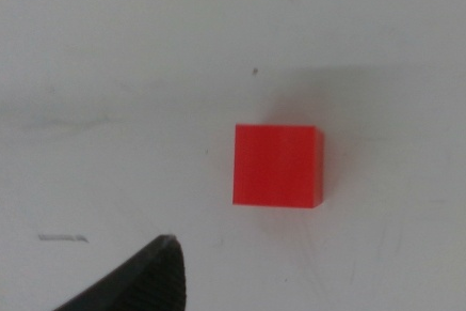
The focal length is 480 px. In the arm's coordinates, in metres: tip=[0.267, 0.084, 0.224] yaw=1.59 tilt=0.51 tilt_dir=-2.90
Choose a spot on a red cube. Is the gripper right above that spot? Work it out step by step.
Red cube: at (277, 149)
Going straight down, the gripper lands at: (350, 237)
Error right in the picture: about -0.039 m
Error up in the picture: about 0.053 m
Picture right, in the arm's axes = (cos(yaw), sin(yaw)) = (cos(1.59), sin(1.59)) = (-0.019, 1.000)
Picture up, in the arm's axes = (-sin(yaw), cos(yaw)) = (-1.000, -0.019)
Move = error right * picture right + error up * picture up = -0.039 * (-0.019, 1.000) + 0.053 * (-1.000, -0.019) = (-0.052, -0.040) m
Goal = tip + move = (0.267, 0.084) + (-0.052, -0.040) = (0.215, 0.044) m
Distance to move = sqrt((-0.052)^2 + (-0.040)^2) = 0.066 m
Lined up (within 0.02 m)? 0.066 >= 0.02, so no
